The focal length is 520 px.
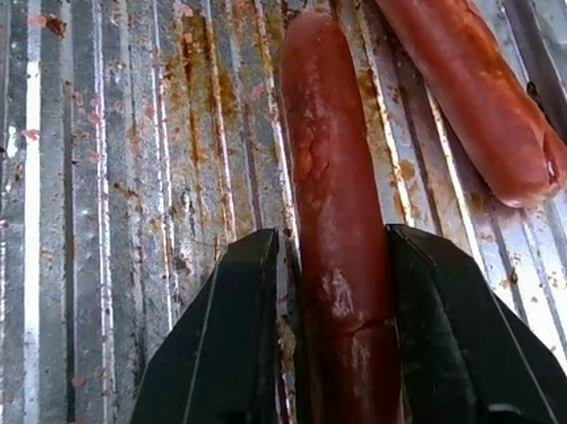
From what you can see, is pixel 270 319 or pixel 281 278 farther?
pixel 281 278

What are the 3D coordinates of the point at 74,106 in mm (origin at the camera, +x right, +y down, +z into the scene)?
(-48, -25, 122)

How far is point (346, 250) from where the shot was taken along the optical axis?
3.47 inches

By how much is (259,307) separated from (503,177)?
0.205ft

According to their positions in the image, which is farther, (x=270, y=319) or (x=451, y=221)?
(x=451, y=221)

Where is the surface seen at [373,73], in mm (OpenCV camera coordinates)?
(22, -34, 126)

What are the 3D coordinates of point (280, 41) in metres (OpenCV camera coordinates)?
(-0.001, -0.043, 0.129)

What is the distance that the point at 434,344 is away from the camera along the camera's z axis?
70mm

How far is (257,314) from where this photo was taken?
70mm

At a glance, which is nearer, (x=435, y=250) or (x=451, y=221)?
(x=435, y=250)

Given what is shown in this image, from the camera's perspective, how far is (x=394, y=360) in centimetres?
8.6

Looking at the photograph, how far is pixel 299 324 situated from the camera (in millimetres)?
107

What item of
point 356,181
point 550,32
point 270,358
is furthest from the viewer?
point 550,32

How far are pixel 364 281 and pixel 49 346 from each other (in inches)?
2.46

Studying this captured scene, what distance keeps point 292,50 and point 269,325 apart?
59 millimetres

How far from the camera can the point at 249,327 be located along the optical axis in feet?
0.22

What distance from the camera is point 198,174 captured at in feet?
0.38

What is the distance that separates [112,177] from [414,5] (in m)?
0.08

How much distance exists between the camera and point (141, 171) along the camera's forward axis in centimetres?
11.7

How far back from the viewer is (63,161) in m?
0.12

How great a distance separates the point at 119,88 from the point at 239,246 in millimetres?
58

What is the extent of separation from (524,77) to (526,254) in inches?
1.75

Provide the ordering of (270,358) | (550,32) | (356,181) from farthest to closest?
1. (550,32)
2. (356,181)
3. (270,358)
